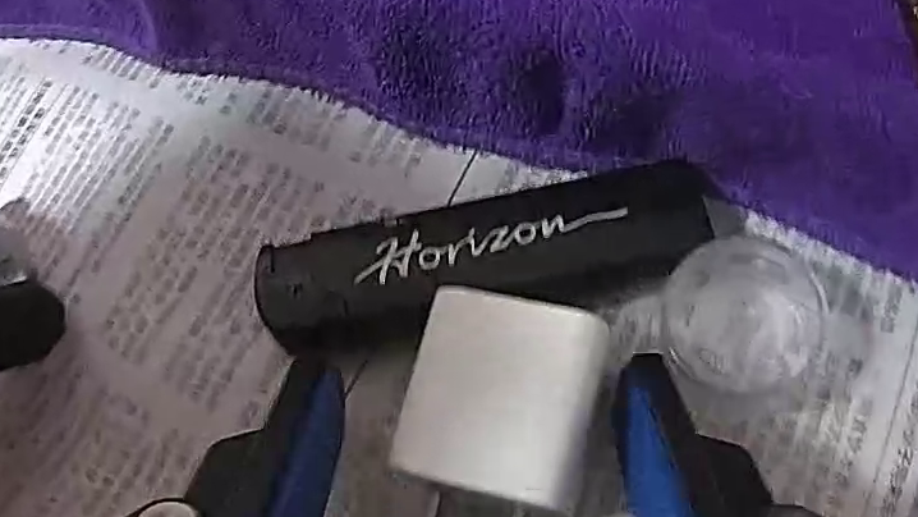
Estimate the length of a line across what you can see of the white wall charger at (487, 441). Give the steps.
True span ≈ 2.7 cm
Edge pixels: (399, 423), (581, 461)
Span in pixels = sqrt((581 - 399)^2 + (461 - 423)^2) = 186 px
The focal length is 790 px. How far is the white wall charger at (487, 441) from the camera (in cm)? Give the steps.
Depth = focal length * true span / span in pixels = 790 * 2.7 / 186 = 11.5 cm
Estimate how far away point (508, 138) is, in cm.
14.7
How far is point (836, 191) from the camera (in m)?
0.118
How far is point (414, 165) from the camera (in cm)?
15.7
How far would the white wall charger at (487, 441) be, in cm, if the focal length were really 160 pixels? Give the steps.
Depth = focal length * true span / span in pixels = 160 * 2.7 / 186 = 2.3 cm
